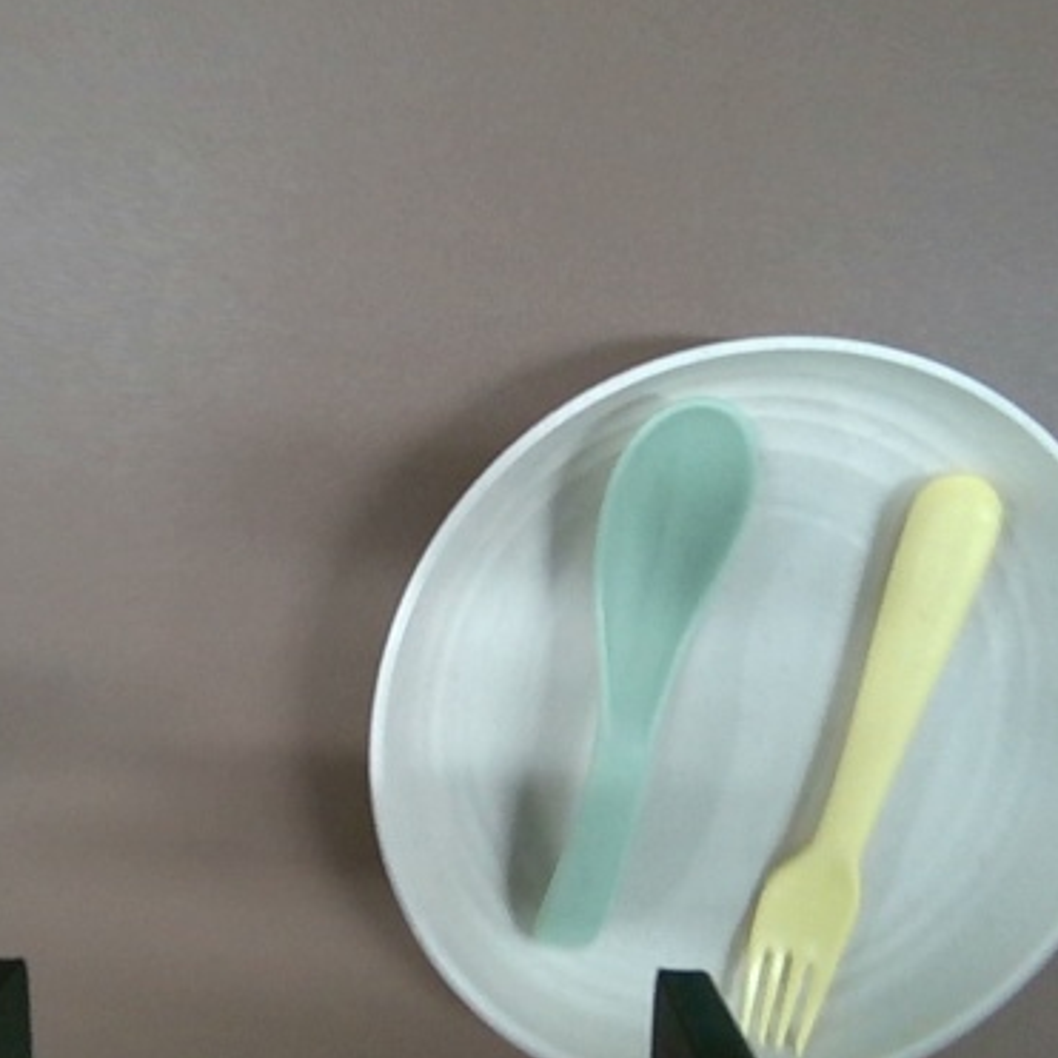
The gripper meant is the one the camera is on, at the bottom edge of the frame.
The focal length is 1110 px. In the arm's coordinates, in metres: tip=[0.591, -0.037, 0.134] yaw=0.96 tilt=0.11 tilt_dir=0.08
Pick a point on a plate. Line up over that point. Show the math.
Plate: at (1008, 817)
Going straight down, the gripper lands at: (338, 768)
Error right in the picture: about 0.184 m
Error up in the picture: about -0.020 m
Picture right, in the arm's axes = (cos(yaw), sin(yaw)) = (cos(0.96), sin(0.96)) = (0.574, 0.819)
Picture up, in the arm's axes = (-sin(yaw), cos(yaw)) = (-0.819, 0.574)
Move = error right * picture right + error up * picture up = 0.184 * (0.574, 0.819) + (-0.020) * (-0.819, 0.574) = (0.122, 0.139) m
Target = tip + move = (0.591, -0.037) + (0.122, 0.139) = (0.713, 0.102) m
Length of the move = sqrt(0.122^2 + 0.139^2) = 0.185 m
Lined up before moving (within 0.02 m)? 0.185 >= 0.02, so no
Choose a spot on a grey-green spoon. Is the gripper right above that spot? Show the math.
Grey-green spoon: at (677, 491)
Going straight down, the gripper lands at: (338, 768)
Error right in the picture: about 0.084 m
Error up in the picture: about 0.072 m
Picture right, in the arm's axes = (cos(yaw), sin(yaw)) = (cos(0.96), sin(0.96)) = (0.574, 0.819)
Picture up, in the arm's axes = (-sin(yaw), cos(yaw)) = (-0.819, 0.574)
Move = error right * picture right + error up * picture up = 0.084 * (0.574, 0.819) + 0.072 * (-0.819, 0.574) = (-0.011, 0.110) m
Target = tip + move = (0.591, -0.037) + (-0.011, 0.110) = (0.580, 0.073) m
Length of the move = sqrt((-0.011)^2 + 0.110^2) = 0.111 m
Lined up (within 0.02 m)? 0.111 >= 0.02, so no
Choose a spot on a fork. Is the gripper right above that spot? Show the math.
Fork: at (805, 916)
Going straight down, the gripper lands at: (338, 768)
Error right in the picture: about 0.126 m
Error up in the picture: about -0.046 m
Picture right, in the arm's axes = (cos(yaw), sin(yaw)) = (cos(0.96), sin(0.96)) = (0.574, 0.819)
Picture up, in the arm's axes = (-sin(yaw), cos(yaw)) = (-0.819, 0.574)
Move = error right * picture right + error up * picture up = 0.126 * (0.574, 0.819) + (-0.046) * (-0.819, 0.574) = (0.110, 0.077) m
Target = tip + move = (0.591, -0.037) + (0.110, 0.077) = (0.701, 0.040) m
Length of the move = sqrt(0.110^2 + 0.077^2) = 0.134 m
Lined up (within 0.02 m)? 0.134 >= 0.02, so no
